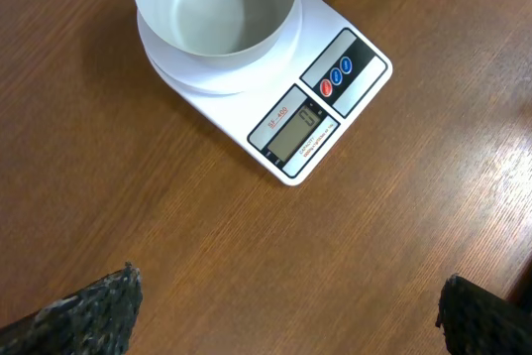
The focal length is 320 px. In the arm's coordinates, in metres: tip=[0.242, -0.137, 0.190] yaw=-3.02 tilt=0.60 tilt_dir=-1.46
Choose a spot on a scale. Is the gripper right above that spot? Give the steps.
Scale: pixel (285, 102)
Going straight down, the gripper lands at: (293, 245)
Gap right in the image ≈ -0.007 m
Gap up in the image ≈ 0.127 m
Image right, in the arm's axes = (cos(yaw), sin(yaw)) = (cos(-3.02), sin(-3.02)) = (-0.993, -0.121)
Image up, in the arm's axes = (-sin(yaw), cos(yaw)) = (0.121, -0.993)
Move = gap right · image right + gap up · image up = -0.007 · (-0.993, -0.121) + 0.127 · (0.121, -0.993) = (0.022, -0.125) m
Target = tip + move = (0.242, -0.137) + (0.022, -0.125) = (0.264, -0.262) m
Length of the move = √(0.022² + (-0.125)²) = 0.127 m
Lined up (within 0.02 m)? 0.127 ≥ 0.02, so no
